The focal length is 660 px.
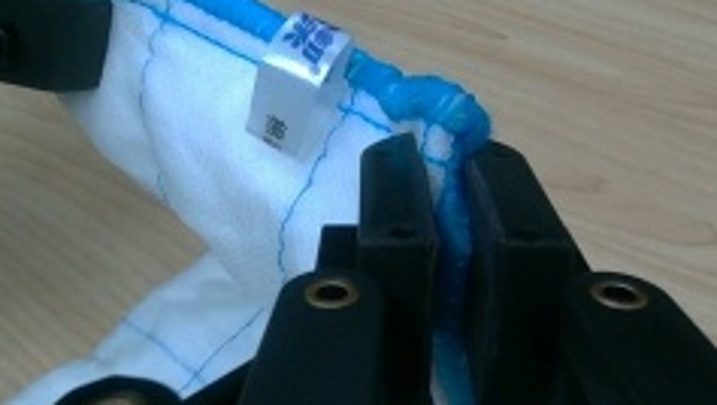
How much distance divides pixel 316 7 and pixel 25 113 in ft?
0.495

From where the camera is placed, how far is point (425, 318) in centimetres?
7.6

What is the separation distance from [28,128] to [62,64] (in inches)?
7.87

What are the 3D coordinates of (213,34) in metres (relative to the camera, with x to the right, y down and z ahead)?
(-0.026, -0.030, 0.118)

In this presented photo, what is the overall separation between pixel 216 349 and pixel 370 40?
0.542 ft

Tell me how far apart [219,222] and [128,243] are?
0.155m

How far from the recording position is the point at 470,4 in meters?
0.319

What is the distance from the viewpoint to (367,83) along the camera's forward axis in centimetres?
10.1

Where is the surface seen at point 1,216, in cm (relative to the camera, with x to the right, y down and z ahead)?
(-14.7, 0.5, 27.4)

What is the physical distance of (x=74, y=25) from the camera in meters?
0.125

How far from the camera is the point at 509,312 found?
7.6 centimetres

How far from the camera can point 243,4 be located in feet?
0.375

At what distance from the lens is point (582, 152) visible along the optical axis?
251 mm

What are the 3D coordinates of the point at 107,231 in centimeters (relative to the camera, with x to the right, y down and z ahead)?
(-9.8, 1.1, 26.0)

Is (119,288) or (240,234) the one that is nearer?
(240,234)

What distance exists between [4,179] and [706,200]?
0.927 ft

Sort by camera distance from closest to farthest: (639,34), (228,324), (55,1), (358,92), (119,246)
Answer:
(358,92)
(55,1)
(228,324)
(119,246)
(639,34)

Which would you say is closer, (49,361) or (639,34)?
(49,361)

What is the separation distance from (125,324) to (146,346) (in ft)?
0.044

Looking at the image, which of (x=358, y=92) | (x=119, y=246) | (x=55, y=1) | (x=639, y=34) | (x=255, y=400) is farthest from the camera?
(x=639, y=34)

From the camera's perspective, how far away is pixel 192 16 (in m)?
0.120

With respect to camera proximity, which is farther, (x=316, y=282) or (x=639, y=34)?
(x=639, y=34)

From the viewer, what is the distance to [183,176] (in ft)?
0.388
